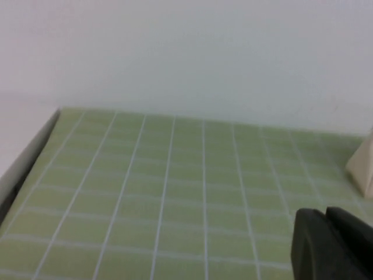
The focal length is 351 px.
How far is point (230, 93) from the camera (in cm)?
61.4
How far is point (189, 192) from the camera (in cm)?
43.5
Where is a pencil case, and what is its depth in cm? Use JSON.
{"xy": [362, 165], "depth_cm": 48.6}
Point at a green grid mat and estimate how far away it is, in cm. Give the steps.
Location: (174, 192)
Edge pixels: (17, 194), (360, 194)
Span in pixels = 360 - 17 = 343 px
Physical span ≈ 43.3 cm
Depth = focal length × physical span / span in pixels = 351 × 43.3 / 343 = 44.3 cm
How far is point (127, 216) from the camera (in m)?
0.383
